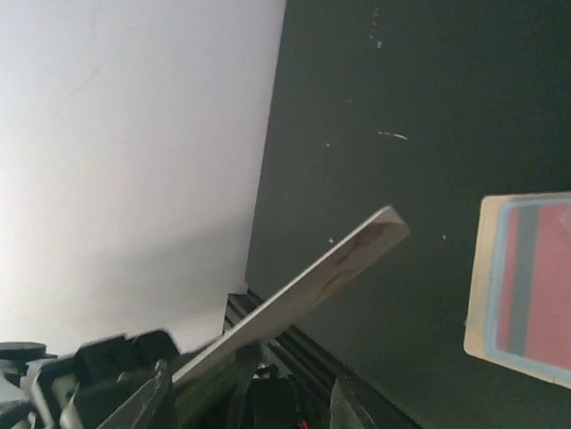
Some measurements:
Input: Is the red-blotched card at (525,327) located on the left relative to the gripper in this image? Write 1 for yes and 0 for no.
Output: 0
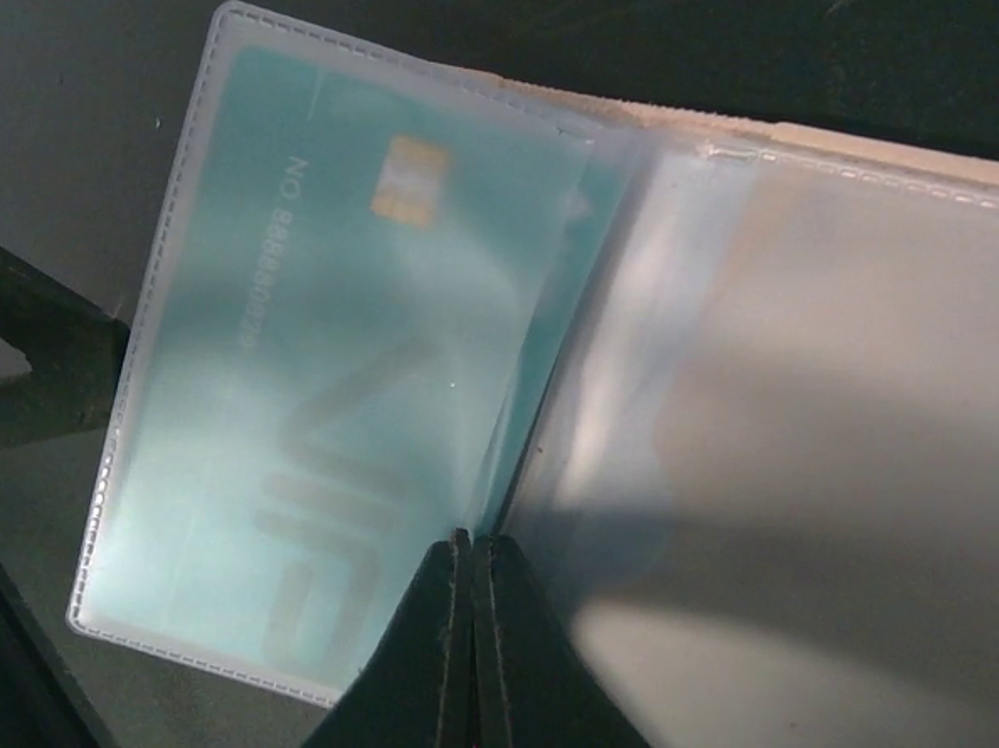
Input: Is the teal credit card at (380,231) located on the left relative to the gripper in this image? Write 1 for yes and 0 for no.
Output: 1
